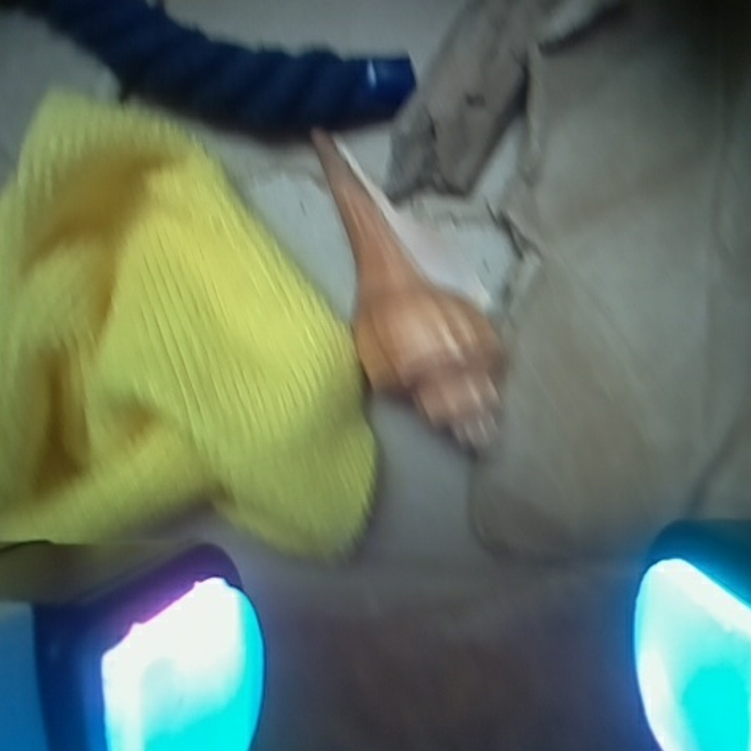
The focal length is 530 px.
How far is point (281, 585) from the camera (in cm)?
11.9
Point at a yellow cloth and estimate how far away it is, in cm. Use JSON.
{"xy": [150, 364], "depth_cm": 8.4}
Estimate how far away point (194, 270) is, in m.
0.099
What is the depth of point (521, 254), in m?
0.124
